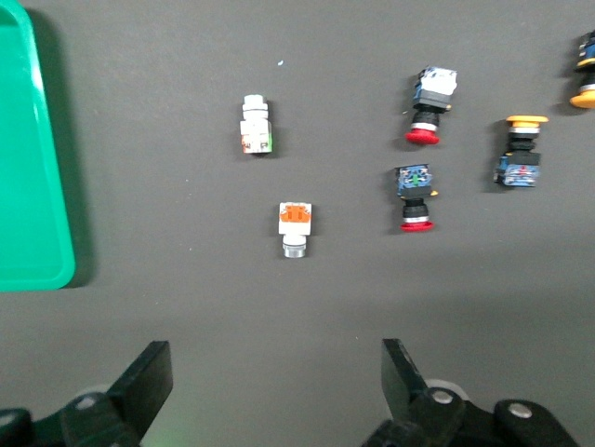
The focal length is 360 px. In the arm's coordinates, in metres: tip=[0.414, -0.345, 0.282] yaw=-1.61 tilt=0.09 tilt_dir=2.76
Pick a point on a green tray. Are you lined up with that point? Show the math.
Green tray: pixel (35, 244)
Where the gripper would land: (298, 241)
Gap right in the image ~ -0.339 m
Gap up in the image ~ -0.005 m
Image right, in the arm's axes = (cos(yaw), sin(yaw)) = (cos(-1.61), sin(-1.61)) = (-0.039, -0.999)
Image up, in the arm's axes = (-sin(yaw), cos(yaw)) = (0.999, -0.039)
Move = gap right * image right + gap up * image up = -0.339 * (-0.039, -0.999) + (-0.005) * (0.999, -0.039) = (0.008, 0.339) m
Target = tip + move = (0.414, -0.345) + (0.008, 0.339) = (0.422, -0.006) m
Distance to move = sqrt(0.008**2 + 0.339**2) = 0.339 m
Lined up (within 0.02 m)? 0.339 >= 0.02, so no
